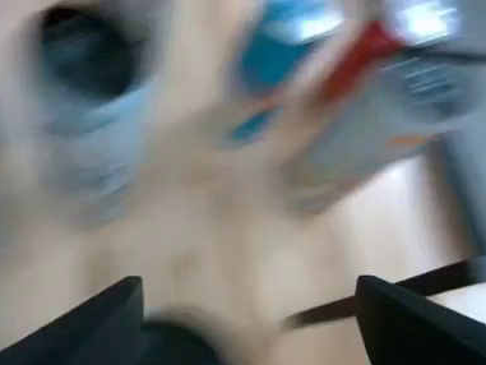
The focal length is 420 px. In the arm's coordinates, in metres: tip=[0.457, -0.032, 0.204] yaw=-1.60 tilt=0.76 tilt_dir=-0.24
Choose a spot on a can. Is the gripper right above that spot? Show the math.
Can: pixel (296, 23)
Where the gripper would land: (175, 356)
Offset right in the image ≈ 0.051 m
Offset up in the image ≈ 0.186 m
Image right, in the arm's axes = (cos(yaw), sin(yaw)) = (cos(-1.60), sin(-1.60)) = (-0.029, -1.000)
Image up, in the arm's axes = (-sin(yaw), cos(yaw)) = (1.000, -0.029)
Move = offset right * image right + offset up * image up = 0.051 * (-0.029, -1.000) + 0.186 * (1.000, -0.029) = (0.185, -0.056) m
Target = tip + move = (0.457, -0.032) + (0.185, -0.056) = (0.642, -0.088) m
Distance to move = sqrt(0.185^2 + (-0.056)^2) = 0.193 m
Lined up (within 0.02 m)? 0.193 >= 0.02, so no
